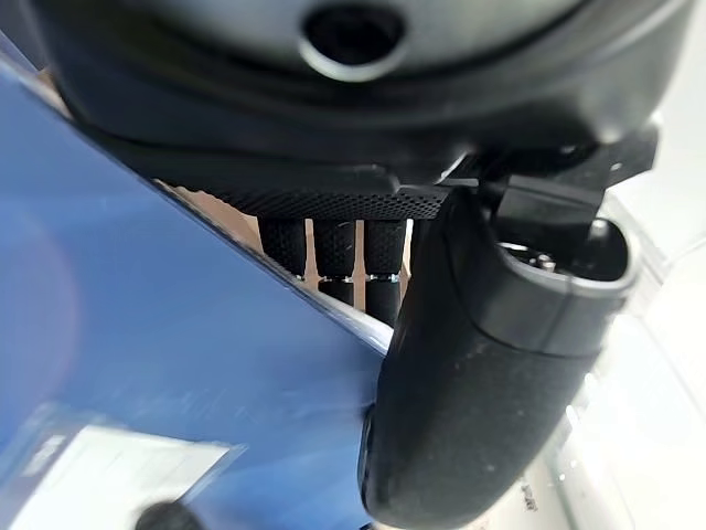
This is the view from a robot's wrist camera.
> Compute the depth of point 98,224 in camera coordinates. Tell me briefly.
The z-distance from the camera to point 98,224 is 6.6 centimetres.
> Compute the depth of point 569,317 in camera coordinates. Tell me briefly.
The z-distance from the camera to point 569,317 is 5.5 centimetres.
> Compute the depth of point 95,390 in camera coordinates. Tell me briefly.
The z-distance from the camera to point 95,390 is 8.2 centimetres.
